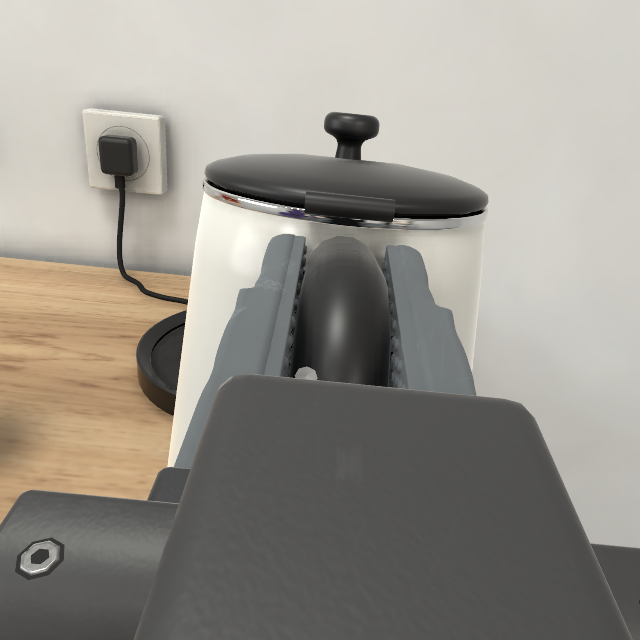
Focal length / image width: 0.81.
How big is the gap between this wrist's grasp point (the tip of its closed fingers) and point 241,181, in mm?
47

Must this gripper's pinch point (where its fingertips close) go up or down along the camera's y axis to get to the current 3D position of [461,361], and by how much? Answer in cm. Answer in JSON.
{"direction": "down", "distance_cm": 2.7}

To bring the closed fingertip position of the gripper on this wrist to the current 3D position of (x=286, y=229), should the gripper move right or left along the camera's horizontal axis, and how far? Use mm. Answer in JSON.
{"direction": "left", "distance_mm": 19}

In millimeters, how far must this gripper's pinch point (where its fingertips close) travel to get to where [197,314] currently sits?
71

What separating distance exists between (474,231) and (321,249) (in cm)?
7.1

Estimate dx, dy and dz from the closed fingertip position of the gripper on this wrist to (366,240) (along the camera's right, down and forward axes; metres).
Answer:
(0.008, -0.008, 0.004)

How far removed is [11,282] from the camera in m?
0.579

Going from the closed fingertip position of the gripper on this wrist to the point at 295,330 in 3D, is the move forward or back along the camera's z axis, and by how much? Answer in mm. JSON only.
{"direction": "back", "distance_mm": 40}

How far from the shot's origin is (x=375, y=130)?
220 millimetres

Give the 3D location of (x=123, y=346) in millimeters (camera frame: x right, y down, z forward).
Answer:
(-180, 24, 478)

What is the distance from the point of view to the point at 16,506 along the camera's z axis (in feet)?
0.200

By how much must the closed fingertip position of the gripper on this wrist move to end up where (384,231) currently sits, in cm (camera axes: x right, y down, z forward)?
(1.4, -1.1, 0.4)

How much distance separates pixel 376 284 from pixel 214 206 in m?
0.091

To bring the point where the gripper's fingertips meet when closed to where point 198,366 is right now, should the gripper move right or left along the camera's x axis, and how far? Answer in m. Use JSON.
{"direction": "left", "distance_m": 0.056}

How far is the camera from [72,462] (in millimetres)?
341

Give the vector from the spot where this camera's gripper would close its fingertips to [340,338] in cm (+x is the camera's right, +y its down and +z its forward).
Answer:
(-0.3, 2.2, -5.1)

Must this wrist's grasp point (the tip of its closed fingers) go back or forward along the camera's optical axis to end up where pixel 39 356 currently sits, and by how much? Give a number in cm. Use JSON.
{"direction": "forward", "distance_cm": 28.3}

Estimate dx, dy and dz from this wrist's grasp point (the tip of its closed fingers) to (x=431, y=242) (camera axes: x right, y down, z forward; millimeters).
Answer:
(31, -9, 11)

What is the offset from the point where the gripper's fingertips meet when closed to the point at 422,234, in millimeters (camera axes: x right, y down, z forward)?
(27, -11, 9)

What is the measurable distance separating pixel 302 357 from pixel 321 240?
6.3 cm
